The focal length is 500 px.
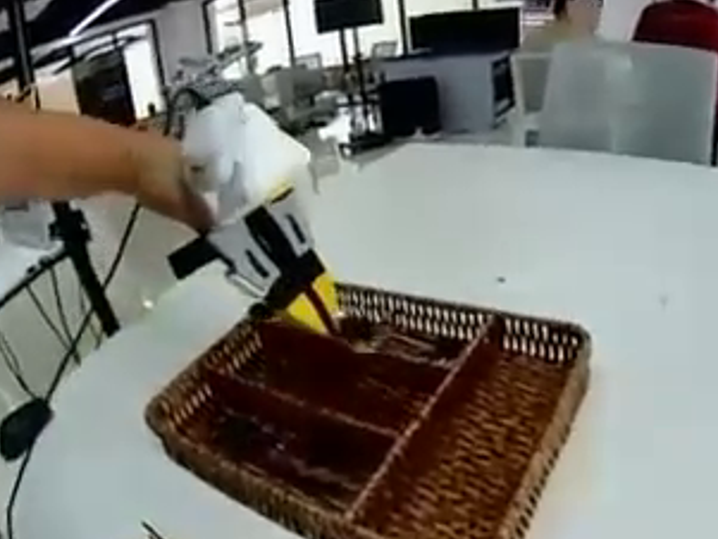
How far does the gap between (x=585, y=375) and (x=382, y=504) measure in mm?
207

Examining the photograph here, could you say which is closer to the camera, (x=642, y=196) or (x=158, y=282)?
(x=642, y=196)

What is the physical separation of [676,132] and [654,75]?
0.504ft

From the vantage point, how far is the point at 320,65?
580.1cm

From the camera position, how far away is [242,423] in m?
0.46

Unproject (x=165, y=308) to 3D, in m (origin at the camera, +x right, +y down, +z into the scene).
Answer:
(-0.319, 0.054, 0.778)

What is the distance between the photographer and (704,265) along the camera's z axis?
0.55 m

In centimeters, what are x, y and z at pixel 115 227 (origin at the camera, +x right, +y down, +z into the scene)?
(-230.5, -44.2, 432.1)

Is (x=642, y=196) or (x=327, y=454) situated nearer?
(x=327, y=454)

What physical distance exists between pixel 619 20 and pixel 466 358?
5108 mm

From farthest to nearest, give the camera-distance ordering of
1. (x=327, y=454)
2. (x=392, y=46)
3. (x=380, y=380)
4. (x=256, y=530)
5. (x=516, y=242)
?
(x=392, y=46)
(x=516, y=242)
(x=380, y=380)
(x=327, y=454)
(x=256, y=530)

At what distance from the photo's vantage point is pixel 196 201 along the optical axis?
1.130 ft

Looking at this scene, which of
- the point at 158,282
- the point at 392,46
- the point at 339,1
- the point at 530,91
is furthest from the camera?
the point at 392,46

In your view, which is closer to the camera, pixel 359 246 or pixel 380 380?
pixel 380 380

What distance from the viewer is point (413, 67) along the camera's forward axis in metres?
4.51

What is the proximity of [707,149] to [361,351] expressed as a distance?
0.99m

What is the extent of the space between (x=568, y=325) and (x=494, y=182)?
1.859 feet

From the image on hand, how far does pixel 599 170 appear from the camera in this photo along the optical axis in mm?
923

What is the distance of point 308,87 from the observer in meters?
5.68

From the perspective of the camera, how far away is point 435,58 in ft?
14.48

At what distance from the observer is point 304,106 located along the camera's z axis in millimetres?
5709

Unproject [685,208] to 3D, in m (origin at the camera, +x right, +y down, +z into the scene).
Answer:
(0.536, -0.119, 0.711)

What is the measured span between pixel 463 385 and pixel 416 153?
89.4cm
